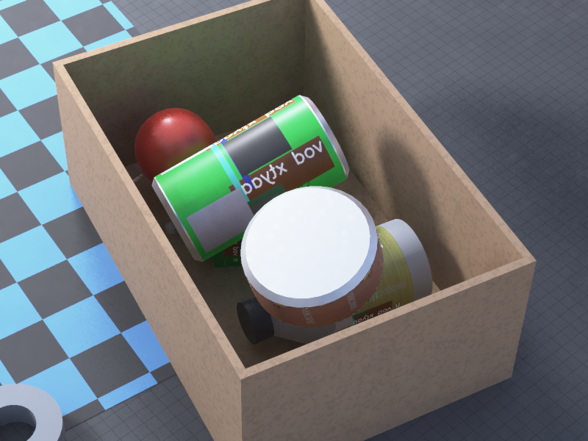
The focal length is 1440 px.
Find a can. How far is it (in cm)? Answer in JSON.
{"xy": [248, 175], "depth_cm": 95.3}
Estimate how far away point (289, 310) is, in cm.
86.6
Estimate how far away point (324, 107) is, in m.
1.10
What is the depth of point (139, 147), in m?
1.01
